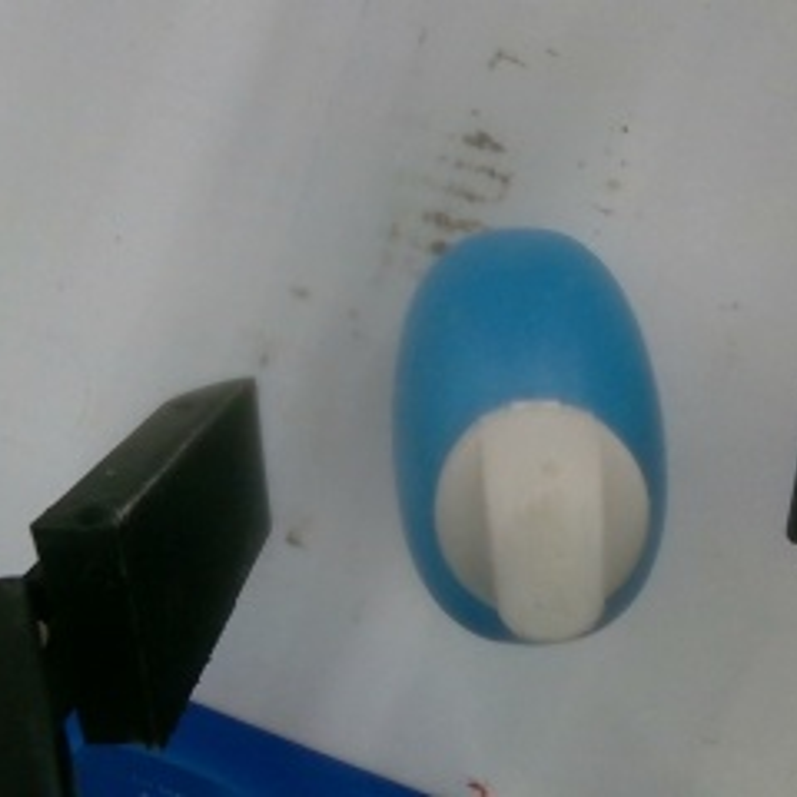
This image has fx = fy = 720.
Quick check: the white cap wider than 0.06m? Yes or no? no
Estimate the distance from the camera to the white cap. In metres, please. 0.10m
